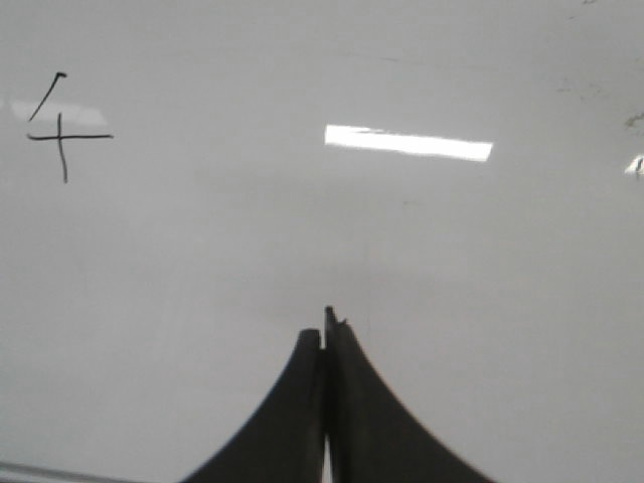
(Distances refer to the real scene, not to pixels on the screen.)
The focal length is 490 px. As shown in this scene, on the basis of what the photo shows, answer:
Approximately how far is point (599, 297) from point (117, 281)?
35.7cm

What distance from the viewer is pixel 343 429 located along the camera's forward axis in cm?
7.9

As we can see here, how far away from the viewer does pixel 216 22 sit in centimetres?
34.9

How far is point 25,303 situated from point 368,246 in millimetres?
275

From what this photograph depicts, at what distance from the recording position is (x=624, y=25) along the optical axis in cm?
32.8

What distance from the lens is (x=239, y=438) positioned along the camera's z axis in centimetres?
7.2

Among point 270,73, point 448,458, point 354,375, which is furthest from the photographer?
point 270,73

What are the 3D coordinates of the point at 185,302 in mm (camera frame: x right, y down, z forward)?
(-108, 55, 382)

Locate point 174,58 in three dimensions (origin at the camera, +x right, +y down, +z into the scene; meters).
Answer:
(-0.108, -0.123, 0.355)

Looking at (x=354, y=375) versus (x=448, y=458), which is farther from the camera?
(x=354, y=375)

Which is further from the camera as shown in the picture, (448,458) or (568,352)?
(568,352)

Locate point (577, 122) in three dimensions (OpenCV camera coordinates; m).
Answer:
(0.172, -0.074, 0.339)

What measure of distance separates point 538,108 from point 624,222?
99 millimetres

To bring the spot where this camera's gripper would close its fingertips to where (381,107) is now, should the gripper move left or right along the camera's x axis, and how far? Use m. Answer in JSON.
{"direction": "right", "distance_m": 0.039}

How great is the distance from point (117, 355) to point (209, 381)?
3.02 inches

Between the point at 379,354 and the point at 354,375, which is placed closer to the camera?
the point at 354,375

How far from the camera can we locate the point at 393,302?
36.7cm

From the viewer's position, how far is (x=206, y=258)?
1.237 ft

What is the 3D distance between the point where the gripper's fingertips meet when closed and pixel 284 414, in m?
0.04

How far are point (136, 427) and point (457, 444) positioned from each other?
25.0 centimetres

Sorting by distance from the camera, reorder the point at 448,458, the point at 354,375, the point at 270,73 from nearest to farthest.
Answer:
the point at 448,458 → the point at 354,375 → the point at 270,73

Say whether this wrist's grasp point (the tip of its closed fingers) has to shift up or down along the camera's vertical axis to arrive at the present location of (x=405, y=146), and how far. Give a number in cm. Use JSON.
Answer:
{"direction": "up", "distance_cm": 9.2}

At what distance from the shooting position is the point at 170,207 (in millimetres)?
375

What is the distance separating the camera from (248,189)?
36.7 cm

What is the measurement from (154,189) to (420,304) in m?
0.22

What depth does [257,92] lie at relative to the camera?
1.161ft

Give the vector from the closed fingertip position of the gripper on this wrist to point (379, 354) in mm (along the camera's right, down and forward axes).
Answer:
(40, 62, 255)
